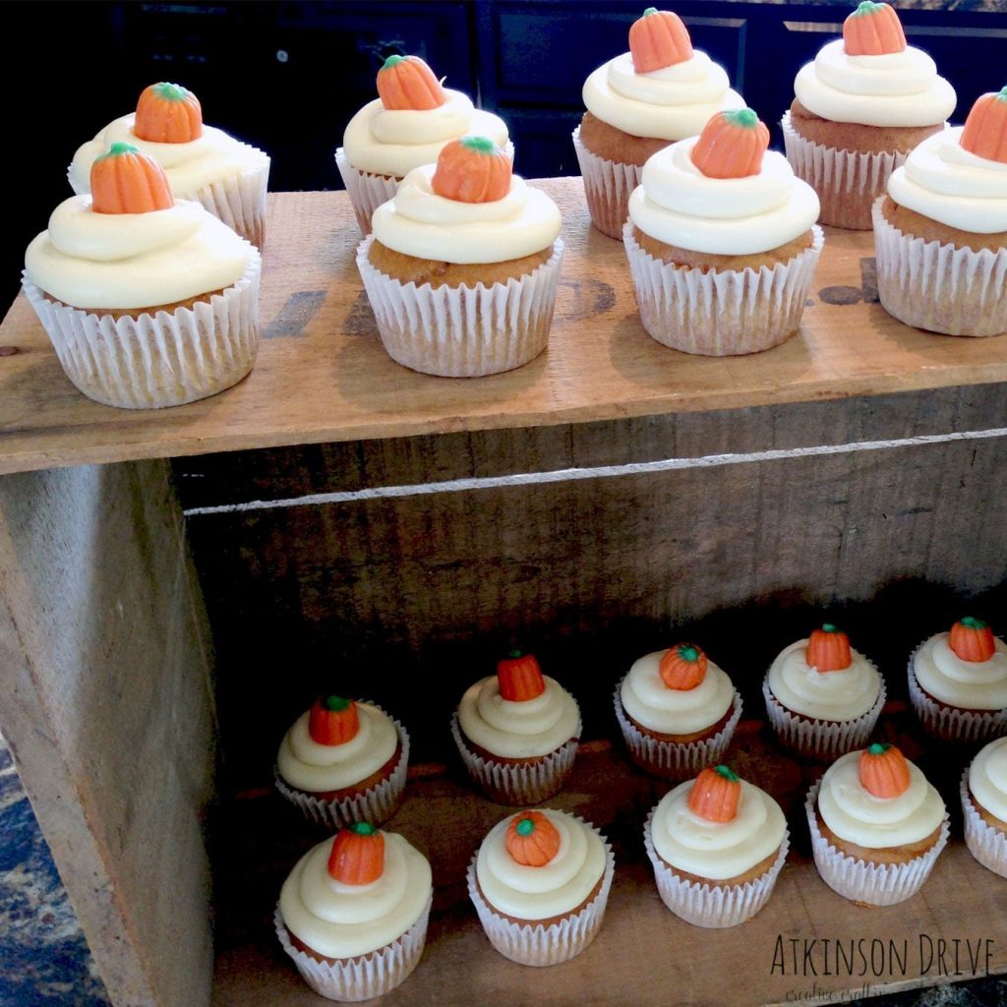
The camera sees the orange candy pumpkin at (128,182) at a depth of 20.7 inches.
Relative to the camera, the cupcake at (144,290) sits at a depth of 20.5 inches.
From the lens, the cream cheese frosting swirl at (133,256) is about 20.6 inches away.
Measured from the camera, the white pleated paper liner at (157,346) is 20.8 inches away.
